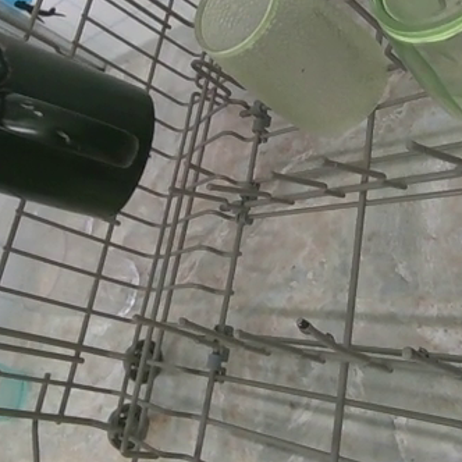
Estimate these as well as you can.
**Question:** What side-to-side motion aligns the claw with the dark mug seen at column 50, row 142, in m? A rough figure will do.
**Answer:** 0.08 metres left

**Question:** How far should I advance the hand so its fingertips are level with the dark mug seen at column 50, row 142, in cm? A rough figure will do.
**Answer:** approx. 15 centimetres

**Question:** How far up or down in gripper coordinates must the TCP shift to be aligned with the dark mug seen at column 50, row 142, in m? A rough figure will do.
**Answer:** 0.03 metres down

